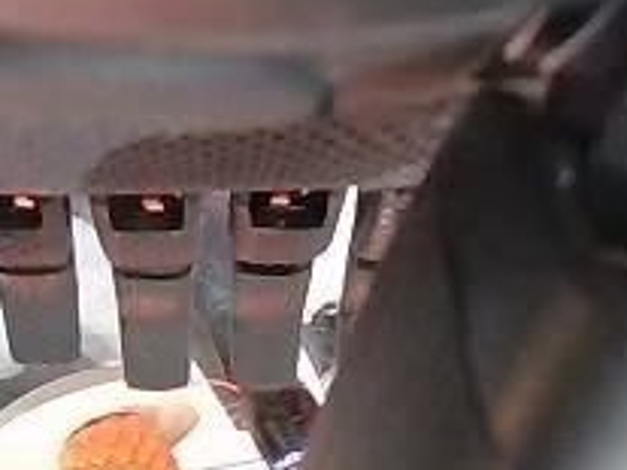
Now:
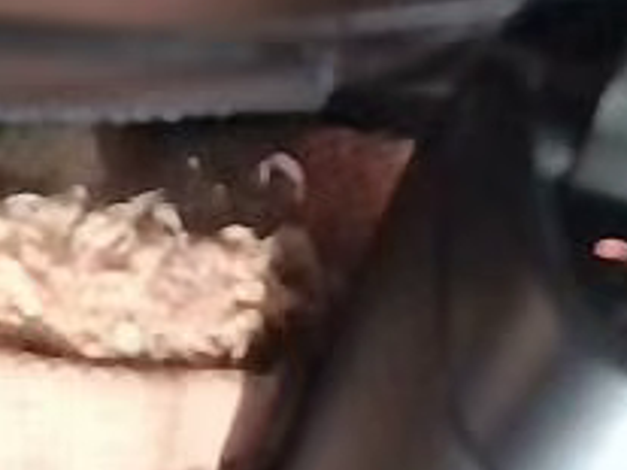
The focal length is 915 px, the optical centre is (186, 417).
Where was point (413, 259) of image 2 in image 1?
on the gripper
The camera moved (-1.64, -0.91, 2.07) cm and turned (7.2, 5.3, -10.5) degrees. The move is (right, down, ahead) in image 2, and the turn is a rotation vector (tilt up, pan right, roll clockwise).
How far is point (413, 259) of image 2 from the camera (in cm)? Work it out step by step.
Same point in image 1: it moves with the camera, so can't triangulate
Depth by eye: about 6.7 cm
